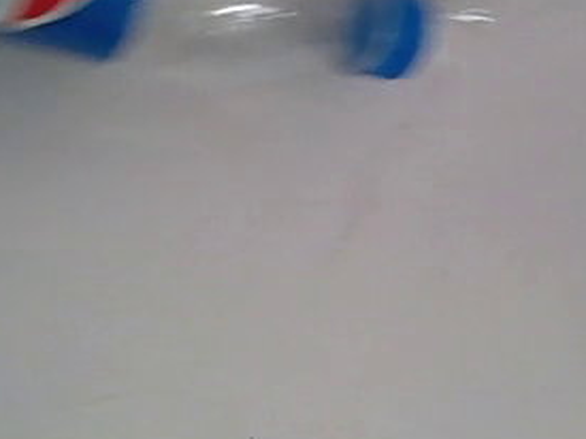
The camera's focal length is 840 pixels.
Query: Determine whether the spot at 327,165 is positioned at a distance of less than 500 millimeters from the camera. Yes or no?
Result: yes
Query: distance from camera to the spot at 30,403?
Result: 219 millimeters
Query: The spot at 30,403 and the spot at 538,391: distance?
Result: 178 millimeters
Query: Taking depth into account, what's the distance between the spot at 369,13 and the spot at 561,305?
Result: 143 millimeters
